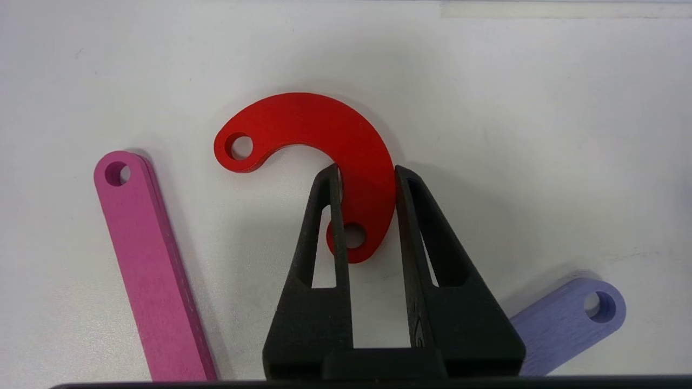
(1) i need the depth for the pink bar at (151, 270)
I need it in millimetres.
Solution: 119 millimetres
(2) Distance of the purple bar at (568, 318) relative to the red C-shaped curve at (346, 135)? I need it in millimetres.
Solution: 95 millimetres
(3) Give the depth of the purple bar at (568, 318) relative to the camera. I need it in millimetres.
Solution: 114 millimetres
